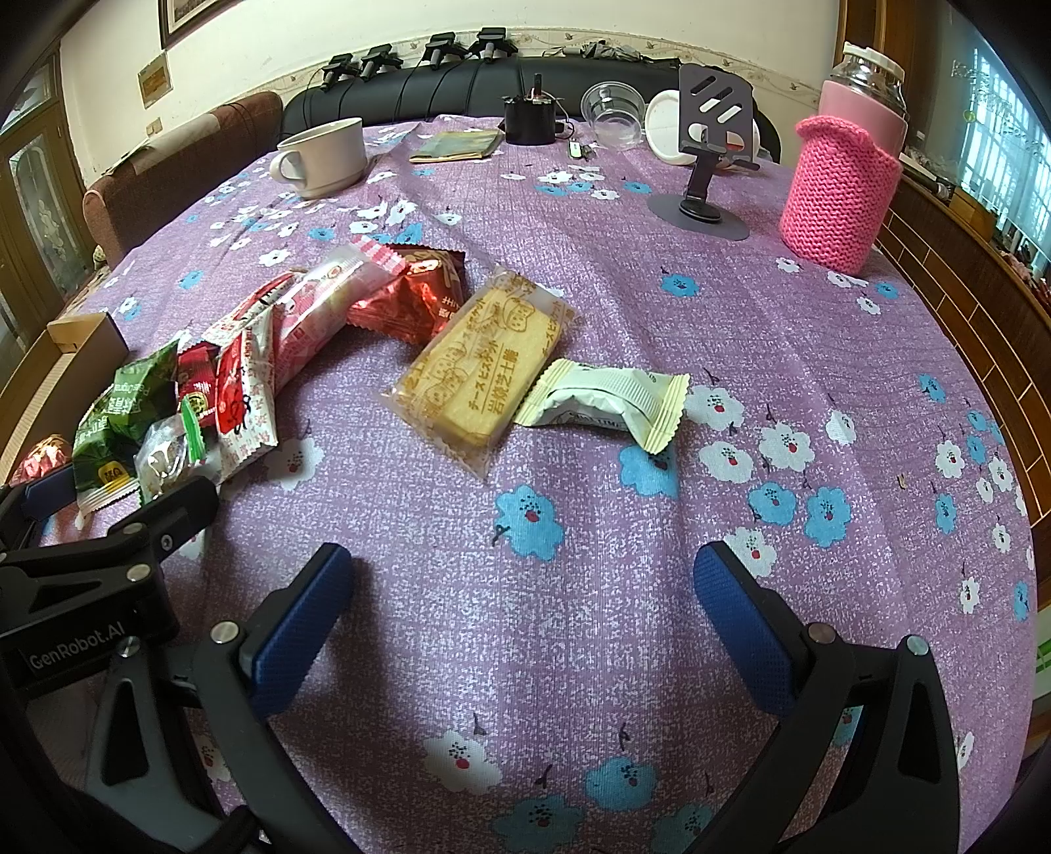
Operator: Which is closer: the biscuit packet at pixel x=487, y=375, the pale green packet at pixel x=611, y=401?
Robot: The pale green packet
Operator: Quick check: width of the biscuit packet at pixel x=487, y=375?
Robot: 3.9 centimeters
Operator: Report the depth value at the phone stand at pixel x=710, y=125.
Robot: 19.5 centimeters
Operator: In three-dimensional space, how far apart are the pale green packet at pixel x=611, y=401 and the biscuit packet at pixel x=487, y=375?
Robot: 4.5 centimeters
